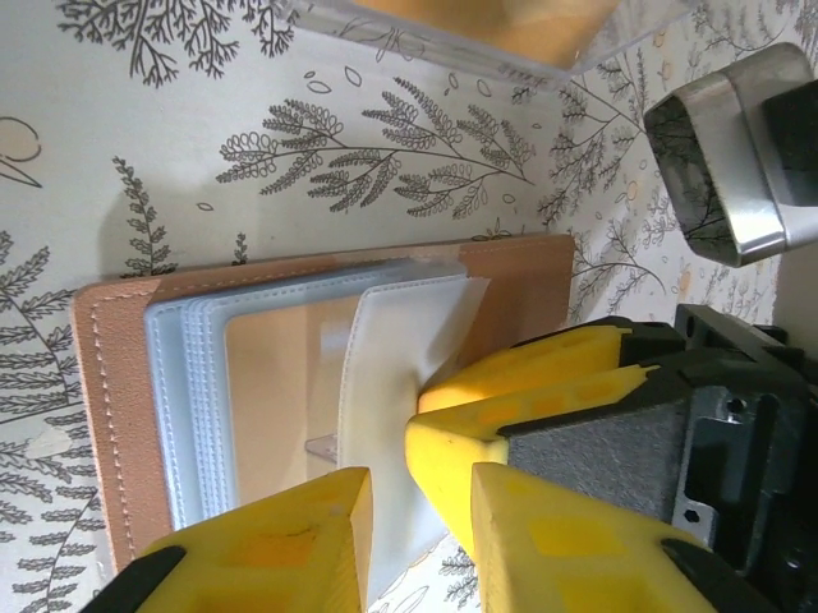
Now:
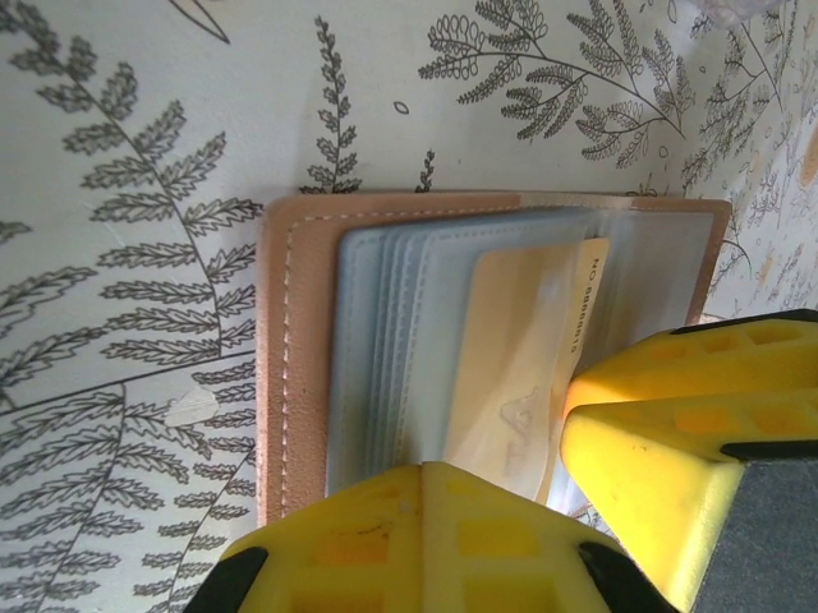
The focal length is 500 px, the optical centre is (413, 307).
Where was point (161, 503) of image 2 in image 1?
[30, 519]
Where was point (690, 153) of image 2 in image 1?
[544, 195]
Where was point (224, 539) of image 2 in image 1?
[93, 547]
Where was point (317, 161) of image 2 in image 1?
[133, 255]
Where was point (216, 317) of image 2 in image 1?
[60, 375]
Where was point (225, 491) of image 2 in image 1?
[88, 507]
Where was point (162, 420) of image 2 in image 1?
[23, 454]
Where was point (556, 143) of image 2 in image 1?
[376, 209]
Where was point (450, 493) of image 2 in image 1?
moved
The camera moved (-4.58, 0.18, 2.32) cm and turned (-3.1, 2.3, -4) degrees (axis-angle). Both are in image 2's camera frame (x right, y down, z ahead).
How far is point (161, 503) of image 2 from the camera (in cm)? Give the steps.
In image 1: (30, 519)
Lens distortion: small
Corrected for the turn = (30, 519) rotated by (3.1, -2.3, 4) degrees = (-8, 466)
Parallax in x = -8 - 161 = -169 px
Pixels from centre = -8 - 413 = -421 px
Depth = (focal length * move right - pixels from centre * move ahead) / parallax = (500 * (-4.58) - (-421) * 2.32) / (-169) = (-2290 - (-976.72)) / (-169) = -1313.28 / (-169) = 7.8 cm
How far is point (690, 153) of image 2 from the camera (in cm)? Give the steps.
In image 1: (544, 195)
Lens distortion: small
Corrected for the turn = (544, 195) rotated by (3.1, -2.3, 4) degrees = (533, 176)
Parallax in x = 533 - 690 = -157 px
Pixels from centre = 533 - 413 = 120 px
Depth = (focal length * move right - pixels from centre * move ahead) / parallax = (500 * (-4.58) - 120 * 2.32) / (-157) = (-2290 - 278.4) / (-157) = -2568.4 / (-157) = 16.4 cm
